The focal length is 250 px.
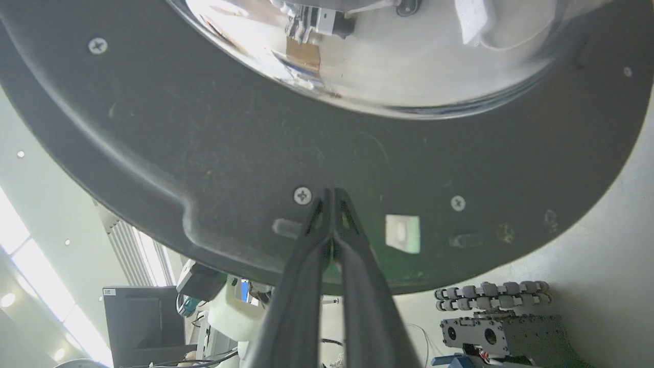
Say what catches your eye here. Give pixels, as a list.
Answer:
- silver screw (302, 195)

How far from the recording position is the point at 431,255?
0.412 feet
